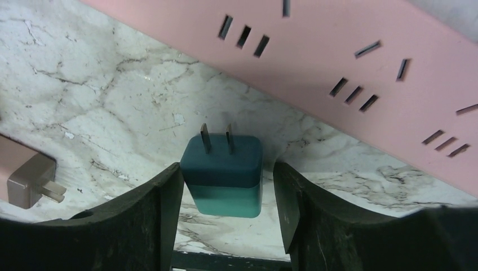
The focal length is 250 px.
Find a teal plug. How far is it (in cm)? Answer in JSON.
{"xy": [221, 160], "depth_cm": 12.4}
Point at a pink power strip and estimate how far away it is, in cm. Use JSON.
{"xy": [359, 60], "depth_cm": 7.5}
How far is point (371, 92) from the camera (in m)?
0.081
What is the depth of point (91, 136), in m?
0.159
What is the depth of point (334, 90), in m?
0.085
